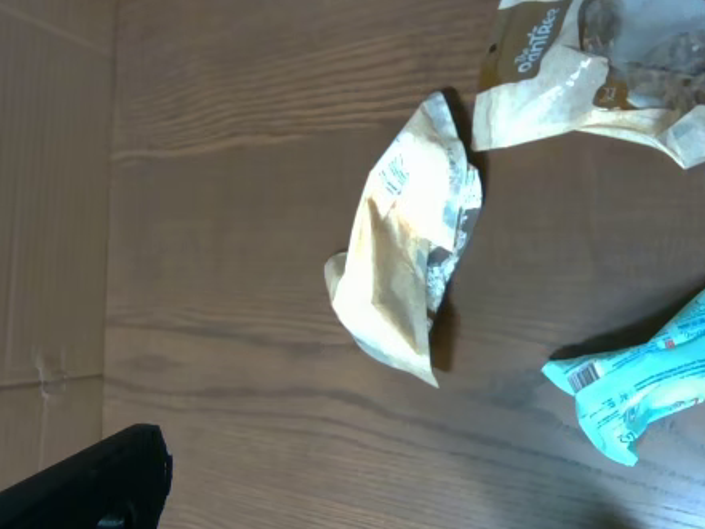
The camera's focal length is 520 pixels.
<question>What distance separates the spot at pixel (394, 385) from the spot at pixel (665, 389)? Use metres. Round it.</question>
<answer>0.21 metres</answer>
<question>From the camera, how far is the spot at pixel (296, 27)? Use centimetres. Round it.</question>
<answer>It's about 51 centimetres away.</answer>
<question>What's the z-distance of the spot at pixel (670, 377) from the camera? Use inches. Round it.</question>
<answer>I'd say 11 inches.</answer>
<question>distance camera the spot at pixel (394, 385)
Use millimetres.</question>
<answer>It's about 431 millimetres away.</answer>
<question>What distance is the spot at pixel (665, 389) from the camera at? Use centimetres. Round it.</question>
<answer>It's 28 centimetres away.</answer>
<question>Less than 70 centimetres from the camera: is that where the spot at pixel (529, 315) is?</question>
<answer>yes</answer>
